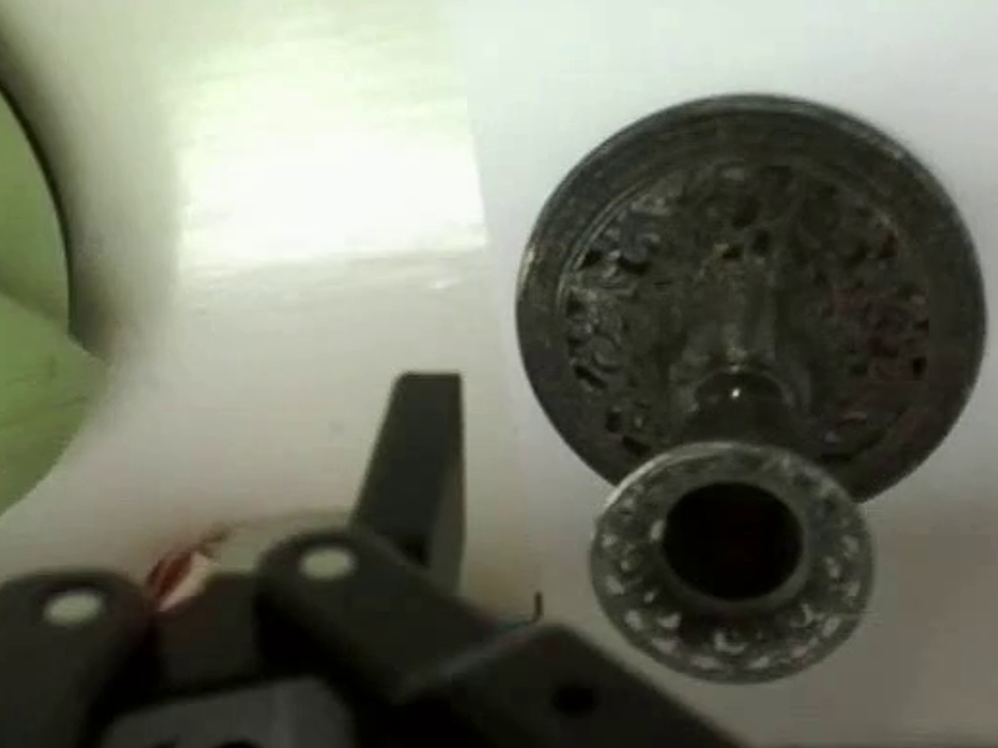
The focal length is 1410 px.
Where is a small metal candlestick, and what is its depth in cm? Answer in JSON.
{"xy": [752, 308], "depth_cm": 26.9}
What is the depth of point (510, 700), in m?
0.09
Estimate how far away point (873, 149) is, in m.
0.27
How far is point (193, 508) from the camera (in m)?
0.33
